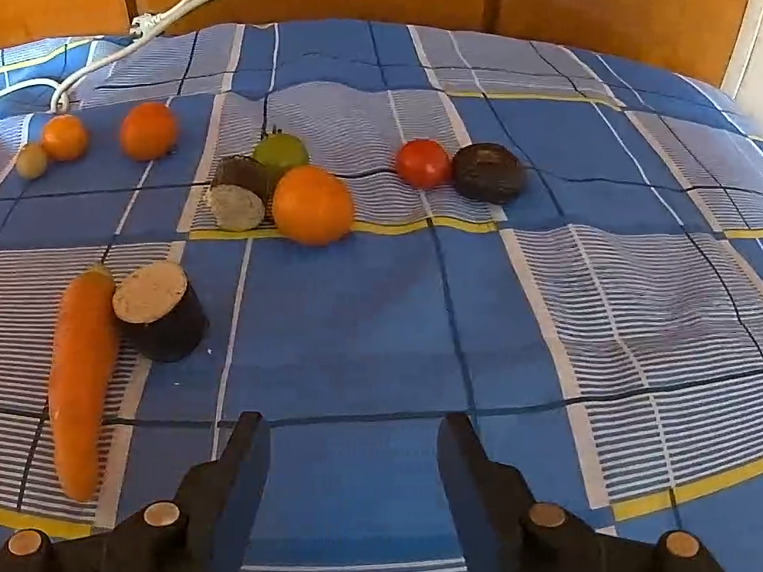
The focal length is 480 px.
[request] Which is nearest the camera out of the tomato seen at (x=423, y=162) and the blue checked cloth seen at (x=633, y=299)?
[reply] The blue checked cloth
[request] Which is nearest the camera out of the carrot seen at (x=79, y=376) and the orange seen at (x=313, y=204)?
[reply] The carrot
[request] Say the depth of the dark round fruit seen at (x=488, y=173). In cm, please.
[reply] 24.4cm
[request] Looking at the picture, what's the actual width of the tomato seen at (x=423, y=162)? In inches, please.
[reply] 1.2in
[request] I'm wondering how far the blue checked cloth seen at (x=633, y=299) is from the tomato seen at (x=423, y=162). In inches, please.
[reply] 5.2in
